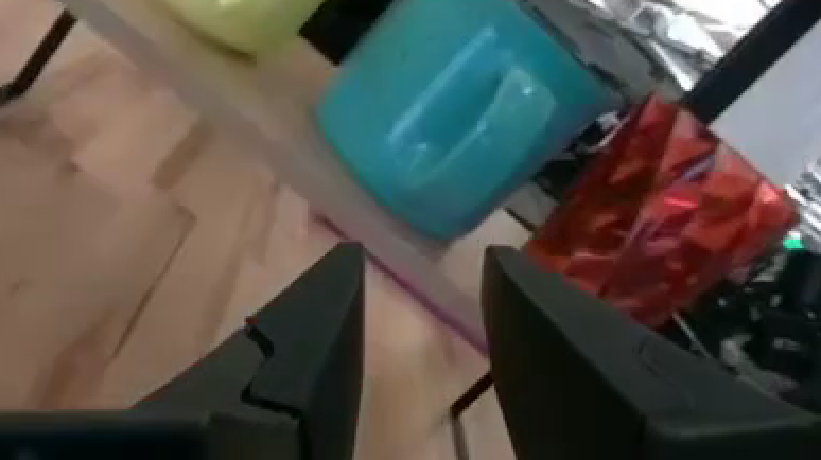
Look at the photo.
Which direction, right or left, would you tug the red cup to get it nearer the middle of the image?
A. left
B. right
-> A
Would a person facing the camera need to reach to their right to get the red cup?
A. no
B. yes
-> A
